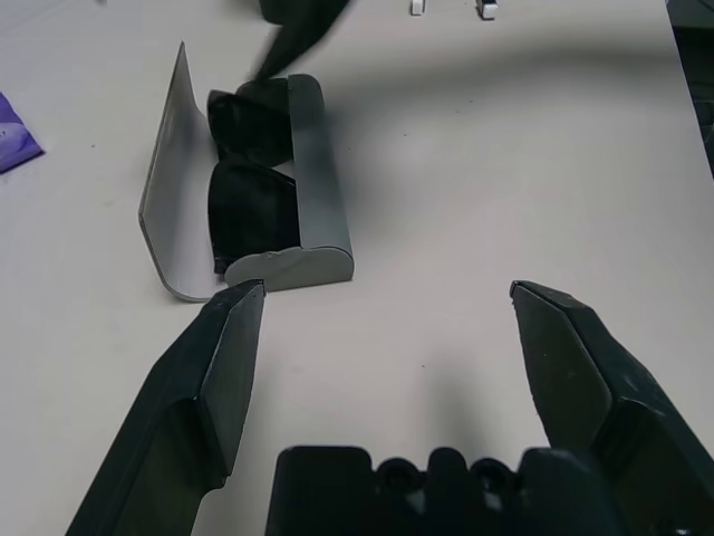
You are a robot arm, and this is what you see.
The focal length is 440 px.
[INFO] depth of the black sunglasses located at (251, 207): 208 mm
[INFO] depth of the point at (617, 362): 83 mm
[INFO] depth of the point at (437, 201): 233 mm
